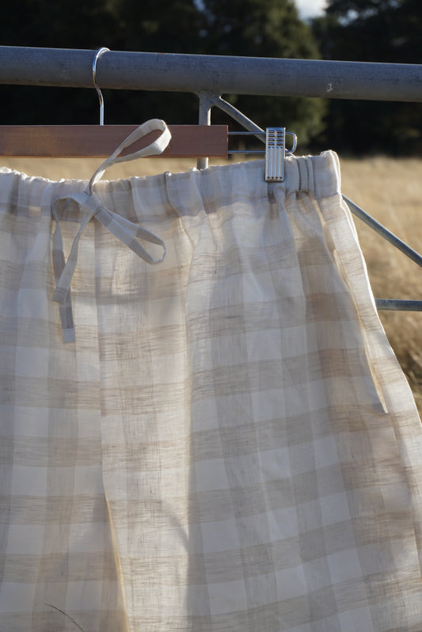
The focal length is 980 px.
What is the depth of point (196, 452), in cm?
87.9
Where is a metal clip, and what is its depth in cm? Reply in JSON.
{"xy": [276, 153], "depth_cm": 89.4}
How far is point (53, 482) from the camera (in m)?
0.896
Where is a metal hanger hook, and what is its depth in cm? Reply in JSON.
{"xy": [96, 84], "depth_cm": 92.4}
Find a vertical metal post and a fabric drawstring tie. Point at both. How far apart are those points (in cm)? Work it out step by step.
Vertical metal post: pixel (204, 119), depth ≈ 95.7 cm
Fabric drawstring tie: pixel (105, 218), depth ≈ 89.0 cm
Difference across the image ≈ 13.7 cm
Depth difference = 95.7 − 89.0 = 6.7 cm
Straight-line distance = √(difference across the image² + depth difference²) = √(13.7² + 6.7²) = 15.3 cm
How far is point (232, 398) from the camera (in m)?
0.883
